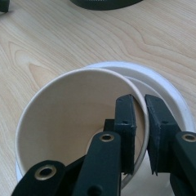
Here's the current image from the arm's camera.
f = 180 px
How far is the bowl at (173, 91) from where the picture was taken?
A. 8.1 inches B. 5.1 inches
B
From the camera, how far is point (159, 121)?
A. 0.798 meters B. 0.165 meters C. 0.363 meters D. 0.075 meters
D
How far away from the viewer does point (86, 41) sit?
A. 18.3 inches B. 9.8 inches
B
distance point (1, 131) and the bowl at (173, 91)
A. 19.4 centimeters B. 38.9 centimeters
A
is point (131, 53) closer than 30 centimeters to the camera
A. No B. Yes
B
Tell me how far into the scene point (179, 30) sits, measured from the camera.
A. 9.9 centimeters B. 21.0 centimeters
B
